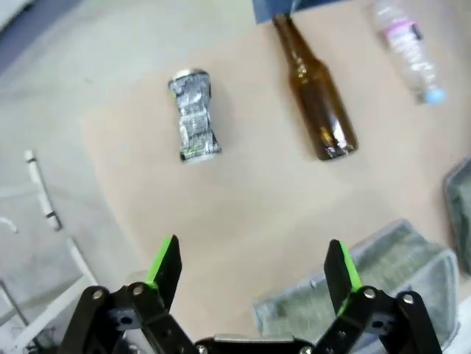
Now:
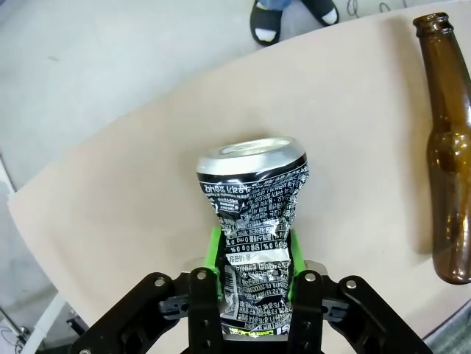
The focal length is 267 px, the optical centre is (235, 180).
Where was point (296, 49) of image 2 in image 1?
[221, 45]
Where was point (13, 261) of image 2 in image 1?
[35, 258]
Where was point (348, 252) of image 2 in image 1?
[256, 142]
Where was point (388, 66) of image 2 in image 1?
[268, 47]
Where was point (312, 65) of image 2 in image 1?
[228, 51]
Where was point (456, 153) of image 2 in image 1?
[298, 75]
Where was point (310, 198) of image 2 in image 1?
[230, 109]
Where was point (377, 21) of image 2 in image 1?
[261, 28]
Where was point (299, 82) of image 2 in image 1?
[222, 58]
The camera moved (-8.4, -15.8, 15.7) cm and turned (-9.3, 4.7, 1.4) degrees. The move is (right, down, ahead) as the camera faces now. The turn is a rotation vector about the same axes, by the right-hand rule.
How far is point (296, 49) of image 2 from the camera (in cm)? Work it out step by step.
Match in image 1: (221, 45)
Lens distortion: too large to triangulate
Estimated depth ≈ 13.5 cm
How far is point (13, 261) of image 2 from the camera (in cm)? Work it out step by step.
Match in image 1: (35, 258)
Lens distortion: too large to triangulate
Estimated depth ≈ 113.4 cm
